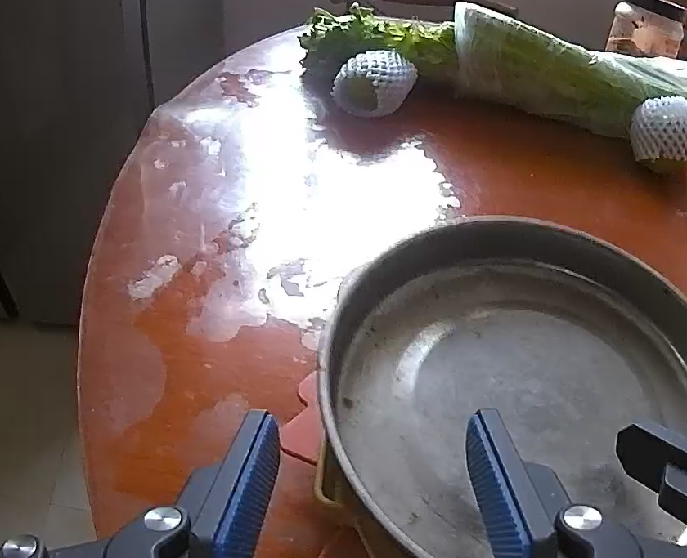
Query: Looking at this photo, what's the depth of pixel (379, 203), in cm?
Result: 29.5 centimeters
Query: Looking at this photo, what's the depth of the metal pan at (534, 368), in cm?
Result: 15.7 centimeters
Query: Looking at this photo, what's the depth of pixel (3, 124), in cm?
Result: 76.3 centimeters
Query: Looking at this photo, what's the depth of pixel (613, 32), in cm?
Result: 53.5 centimeters
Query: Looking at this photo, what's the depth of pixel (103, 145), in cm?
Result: 80.8 centimeters
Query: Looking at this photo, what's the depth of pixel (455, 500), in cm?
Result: 12.6 centimeters
